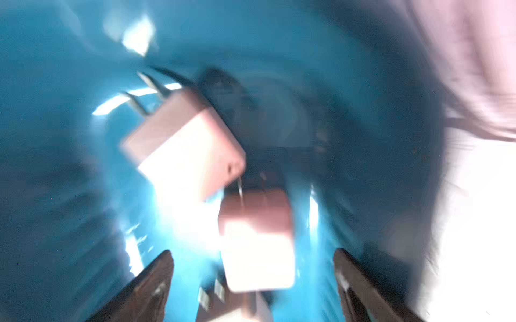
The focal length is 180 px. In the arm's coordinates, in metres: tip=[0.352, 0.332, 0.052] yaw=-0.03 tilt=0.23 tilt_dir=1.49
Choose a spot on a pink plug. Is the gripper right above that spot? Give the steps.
Pink plug: at (258, 236)
Spot straight below the gripper: (255, 256)
Error right in the image ≈ 0.002 m
Error up in the image ≈ 0.011 m
Image right, in the arm's axes = (cos(yaw), sin(yaw)) = (cos(-0.03), sin(-0.03)) = (1.000, -0.030)
Image up, in the arm's axes = (-sin(yaw), cos(yaw)) = (0.030, 1.000)
Move = error right · image right + error up · image up = 0.002 · (1.000, -0.030) + 0.011 · (0.030, 1.000) = (0.002, 0.011) m
Goal = tip + move = (0.352, 0.332) + (0.002, 0.011) = (0.354, 0.343) m
Length of the move = √(0.002² + 0.011²) = 0.011 m
Lined up (within 0.02 m)? 0.011 < 0.02, so yes
